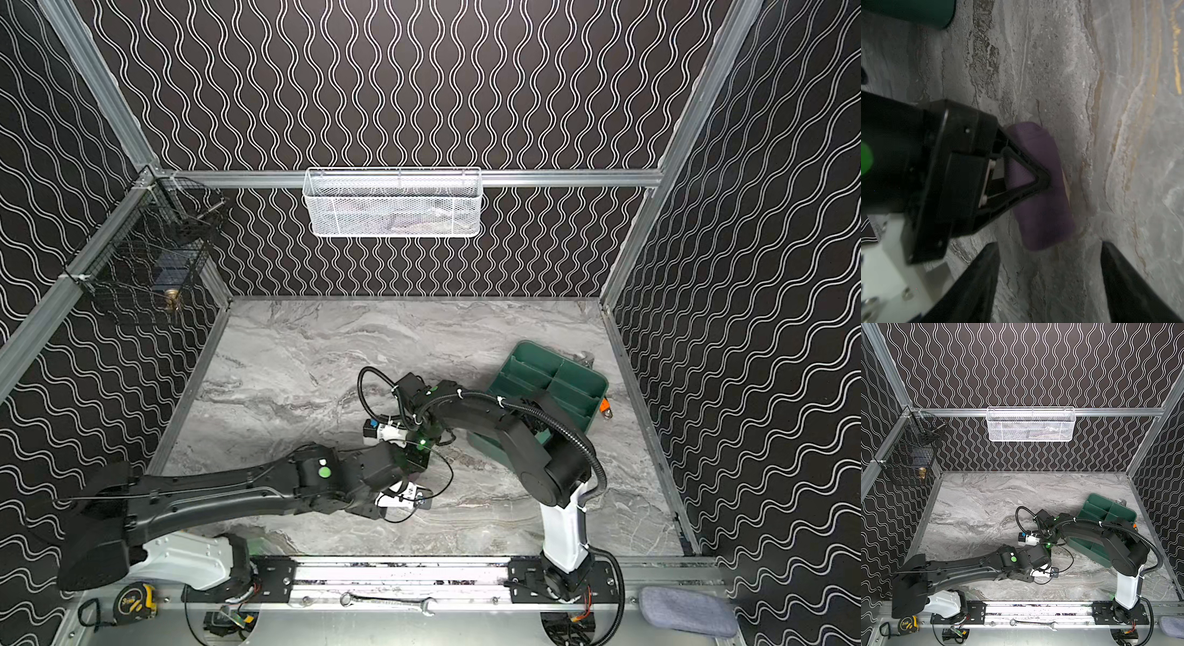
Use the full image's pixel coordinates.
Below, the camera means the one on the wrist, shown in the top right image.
How far are point (1099, 46) and the worktop @ (1160, 167) from each other?
A: 10 cm B: 2 cm C: 3 cm D: 6 cm
A
How far are point (1079, 142) and point (915, 144) from each other?
A: 78 cm B: 23 cm C: 42 cm D: 12 cm
D
How far are point (1073, 40) and point (931, 219) from each other?
A: 38 cm B: 15 cm C: 24 cm
B
How far are point (1163, 140) and point (932, 18) from each other?
A: 24 cm B: 12 cm C: 17 cm D: 34 cm
A
